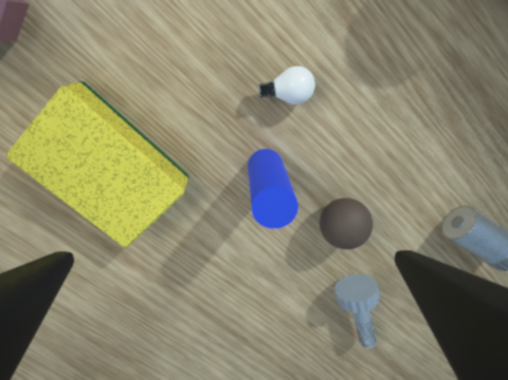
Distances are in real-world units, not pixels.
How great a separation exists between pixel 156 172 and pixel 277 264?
0.148m

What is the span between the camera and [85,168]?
0.263m

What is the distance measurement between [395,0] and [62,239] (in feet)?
1.087

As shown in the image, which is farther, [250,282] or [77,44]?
[250,282]

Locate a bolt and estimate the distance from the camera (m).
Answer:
[359,299], 0.320 m

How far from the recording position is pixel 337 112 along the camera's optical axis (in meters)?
0.291

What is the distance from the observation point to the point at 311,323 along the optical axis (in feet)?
1.229

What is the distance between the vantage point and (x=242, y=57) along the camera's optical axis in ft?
0.892

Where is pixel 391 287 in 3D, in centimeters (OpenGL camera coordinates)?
(13.3, -9.5, -36.1)

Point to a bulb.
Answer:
[290, 86]

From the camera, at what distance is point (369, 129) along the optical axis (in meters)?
0.298

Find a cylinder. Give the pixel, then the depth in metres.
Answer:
[271, 190], 0.226 metres

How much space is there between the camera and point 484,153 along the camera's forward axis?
0.311 meters

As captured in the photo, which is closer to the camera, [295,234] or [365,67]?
[365,67]

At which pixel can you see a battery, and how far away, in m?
[484,239], 0.305 m

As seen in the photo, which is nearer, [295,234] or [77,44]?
[77,44]

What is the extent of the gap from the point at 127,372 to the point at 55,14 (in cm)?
35.0

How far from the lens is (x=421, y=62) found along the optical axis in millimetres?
280

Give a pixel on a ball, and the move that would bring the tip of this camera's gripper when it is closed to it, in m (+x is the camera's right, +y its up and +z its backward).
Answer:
[346,222], offset (0.077, -0.006, -0.181)

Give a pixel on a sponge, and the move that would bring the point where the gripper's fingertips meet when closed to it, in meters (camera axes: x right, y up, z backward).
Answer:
[98, 163], offset (-0.107, 0.038, -0.158)

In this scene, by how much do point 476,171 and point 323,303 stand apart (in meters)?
0.182

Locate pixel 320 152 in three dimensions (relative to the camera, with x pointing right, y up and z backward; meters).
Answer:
(0.055, 0.031, -0.304)

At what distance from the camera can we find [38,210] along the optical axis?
1.024ft
